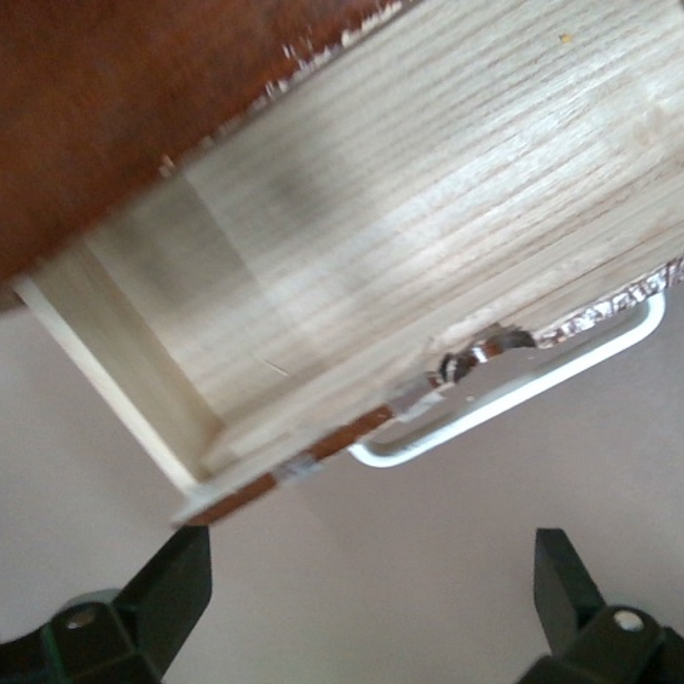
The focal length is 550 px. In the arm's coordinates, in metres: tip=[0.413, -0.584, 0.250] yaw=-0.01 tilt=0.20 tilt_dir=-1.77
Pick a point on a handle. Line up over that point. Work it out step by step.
Handle: at (389, 455)
Where the gripper would land: (406, 334)
Error right in the image: about -0.003 m
Error up in the image: about -0.023 m
Image right, in the arm's axes = (cos(yaw), sin(yaw)) = (cos(-0.01), sin(-0.01)) = (1.000, -0.010)
Image up, in the arm's axes = (-sin(yaw), cos(yaw)) = (0.010, 1.000)
Move = error right * image right + error up * image up = -0.003 * (1.000, -0.010) + (-0.023) * (0.010, 1.000) = (-0.003, -0.023) m
Target = tip + move = (0.413, -0.584) + (-0.003, -0.023) = (0.410, -0.607) m
Length of the move = sqrt((-0.003)^2 + (-0.023)^2) = 0.023 m
Already lined up (within 0.02 m)? 0.023 >= 0.02, so no
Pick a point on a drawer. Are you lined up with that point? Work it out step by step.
Drawer: at (527, 164)
Where the gripper would land: (406, 334)
Error right in the image: about 0.065 m
Error up in the image: about 0.116 m
Image right, in the arm's axes = (cos(yaw), sin(yaw)) = (cos(-0.01), sin(-0.01)) = (1.000, -0.010)
Image up, in the arm's axes = (-sin(yaw), cos(yaw)) = (0.010, 1.000)
Move = error right * image right + error up * image up = 0.065 * (1.000, -0.010) + 0.116 * (0.010, 1.000) = (0.066, 0.115) m
Target = tip + move = (0.413, -0.584) + (0.066, 0.115) = (0.479, -0.469) m
Length of the move = sqrt(0.066^2 + 0.115^2) = 0.133 m
Lined up (within 0.02 m)? 0.133 >= 0.02, so no
